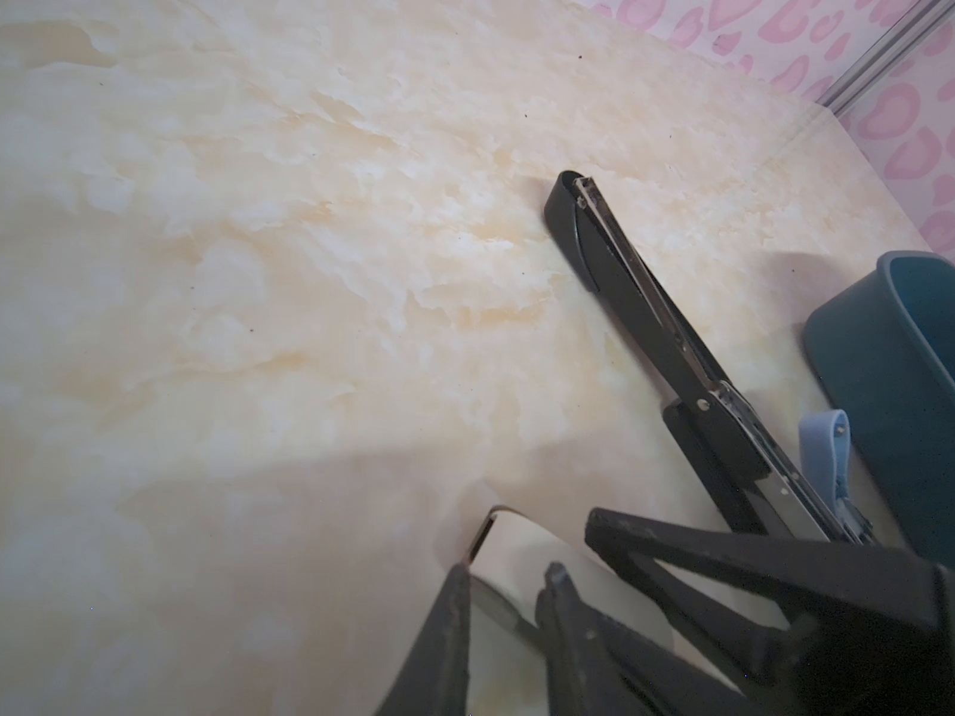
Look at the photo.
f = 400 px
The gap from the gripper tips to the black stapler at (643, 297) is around 0.16 m.
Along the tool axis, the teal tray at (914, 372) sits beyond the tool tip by 0.14 m.
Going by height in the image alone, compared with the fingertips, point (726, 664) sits lower.
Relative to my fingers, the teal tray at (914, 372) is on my right.
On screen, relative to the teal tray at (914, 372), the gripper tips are lower.
